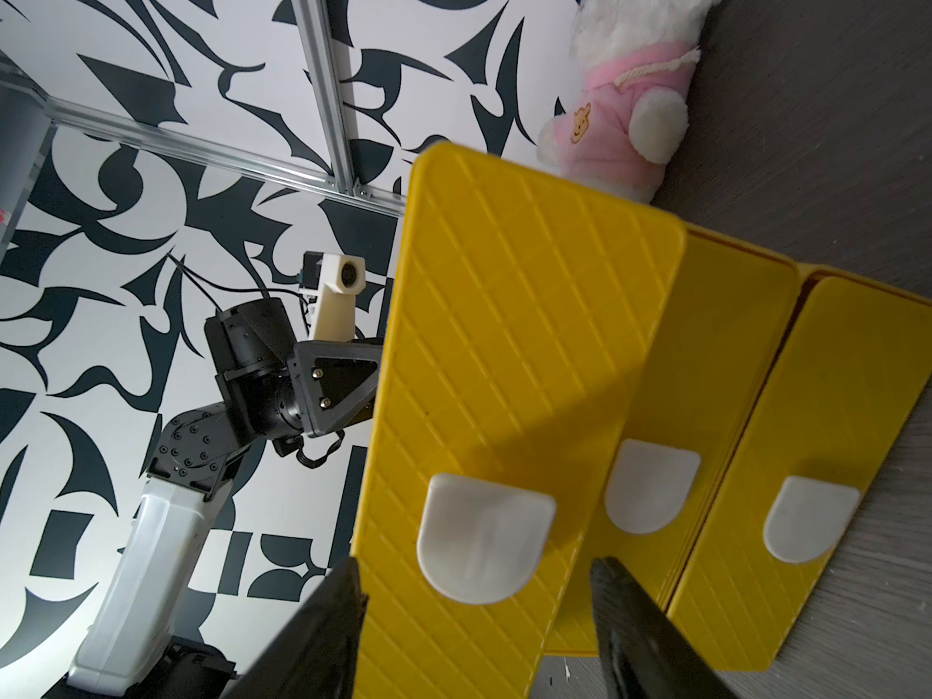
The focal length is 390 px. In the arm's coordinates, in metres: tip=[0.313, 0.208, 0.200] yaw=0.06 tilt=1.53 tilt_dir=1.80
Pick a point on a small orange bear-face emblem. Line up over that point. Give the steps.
Small orange bear-face emblem: at (583, 113)
Spot straight below the gripper: right of the image
Gap right in the image ≈ 0.066 m, after correcting for the viewing angle (in raw pixels, the point is left of the landing spot)
Gap up in the image ≈ 0.393 m
Image right, in the arm's axes = (cos(yaw), sin(yaw)) = (cos(0.06), sin(0.06)) = (0.998, 0.060)
Image up, in the arm's axes = (-sin(yaw), cos(yaw)) = (-0.060, 0.998)
Move = gap right × image right + gap up × image up = 0.066 × (0.998, 0.060) + 0.393 × (-0.060, 0.998) = (0.042, 0.396) m
Target = tip + move = (0.313, 0.208) + (0.042, 0.396) = (0.355, 0.604) m
Length of the move = √(0.042² + 0.396²) = 0.398 m
Lined up to begin with (within 0.02 m)? 0.398 ≥ 0.02, so no
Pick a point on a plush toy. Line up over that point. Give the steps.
Plush toy: at (610, 145)
Spot straight below the gripper: right of the image
Gap right in the image ≈ 0.054 m, after correcting for the viewing angle (in raw pixels, the point is left of the landing spot)
Gap up in the image ≈ 0.343 m
Image right, in the arm's axes = (cos(yaw), sin(yaw)) = (cos(0.06), sin(0.06)) = (0.998, 0.060)
Image up, in the arm's axes = (-sin(yaw), cos(yaw)) = (-0.060, 0.998)
Move = gap right × image right + gap up × image up = 0.054 × (0.998, 0.060) + 0.343 × (-0.060, 0.998) = (0.033, 0.346) m
Target = tip + move = (0.313, 0.208) + (0.033, 0.346) = (0.346, 0.554) m
Length of the move = √(0.033² + 0.346²) = 0.348 m
Lined up to begin with (within 0.02 m)? 0.348 ≥ 0.02, so no
